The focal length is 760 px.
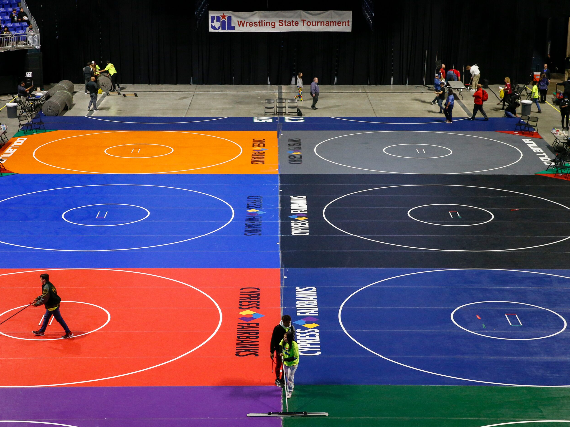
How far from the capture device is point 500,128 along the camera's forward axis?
40752 millimetres

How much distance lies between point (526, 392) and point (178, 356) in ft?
26.7

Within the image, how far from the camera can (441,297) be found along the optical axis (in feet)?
70.4

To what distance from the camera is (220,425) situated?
15.8m

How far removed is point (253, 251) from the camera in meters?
24.7

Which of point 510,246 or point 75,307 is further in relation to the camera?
point 510,246

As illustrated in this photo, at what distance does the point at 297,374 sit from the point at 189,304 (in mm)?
4567

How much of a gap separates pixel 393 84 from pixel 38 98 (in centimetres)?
2340

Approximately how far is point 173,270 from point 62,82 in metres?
28.3

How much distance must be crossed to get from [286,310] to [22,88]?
29.2 metres

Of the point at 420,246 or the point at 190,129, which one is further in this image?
the point at 190,129

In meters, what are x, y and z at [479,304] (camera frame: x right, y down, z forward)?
(5.38, 2.53, 20.94)

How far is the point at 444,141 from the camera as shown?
3805 cm

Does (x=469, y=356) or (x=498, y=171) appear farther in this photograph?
(x=498, y=171)

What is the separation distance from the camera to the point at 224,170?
33.2 metres

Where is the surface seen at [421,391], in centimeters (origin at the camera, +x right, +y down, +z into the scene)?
(307, 401, 1702)

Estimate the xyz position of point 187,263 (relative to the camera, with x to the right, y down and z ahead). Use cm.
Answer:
(-303, 156, 2367)

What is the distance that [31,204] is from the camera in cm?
2879

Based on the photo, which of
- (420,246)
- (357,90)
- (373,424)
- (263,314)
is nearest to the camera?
(373,424)

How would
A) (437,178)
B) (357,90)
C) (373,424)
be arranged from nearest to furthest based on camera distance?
(373,424), (437,178), (357,90)

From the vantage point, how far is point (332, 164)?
3411cm

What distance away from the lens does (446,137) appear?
3883 centimetres

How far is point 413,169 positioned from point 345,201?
5.40 m
